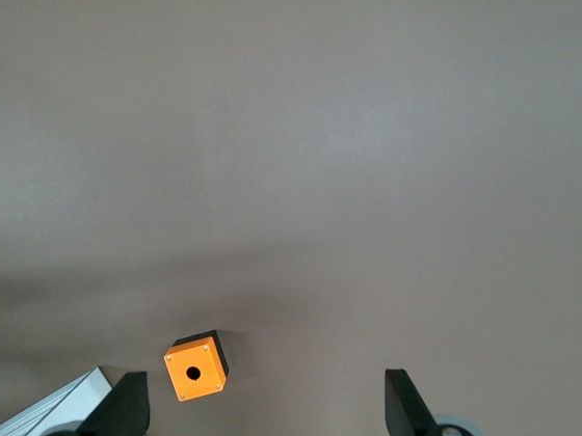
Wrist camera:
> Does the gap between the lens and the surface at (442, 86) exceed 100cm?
No.
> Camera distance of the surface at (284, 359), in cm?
Somewhere near 66.2cm.
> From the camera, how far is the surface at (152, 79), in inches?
Maybe 24.7in.
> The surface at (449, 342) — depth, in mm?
653mm or so.
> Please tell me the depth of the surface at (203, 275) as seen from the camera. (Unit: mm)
I'd say 652mm.
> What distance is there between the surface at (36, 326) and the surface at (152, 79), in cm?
I'd say 45.1cm.
